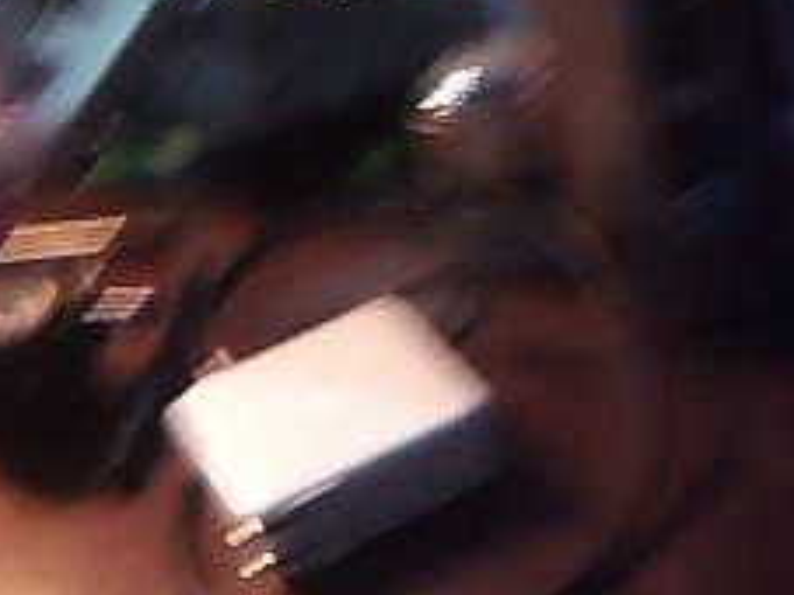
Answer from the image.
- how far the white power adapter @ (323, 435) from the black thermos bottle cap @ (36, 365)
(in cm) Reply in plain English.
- The 3D distance between the white power adapter @ (323, 435) and the black thermos bottle cap @ (36, 365) comes to 13.1 centimetres.
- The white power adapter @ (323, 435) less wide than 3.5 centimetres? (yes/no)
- No.
